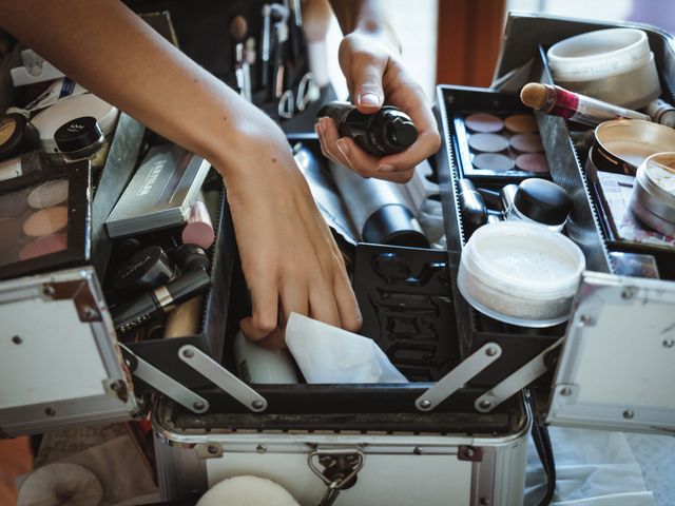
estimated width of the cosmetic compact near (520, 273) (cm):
8
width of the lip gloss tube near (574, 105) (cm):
2
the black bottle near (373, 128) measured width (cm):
4
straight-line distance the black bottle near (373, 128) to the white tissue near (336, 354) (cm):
17
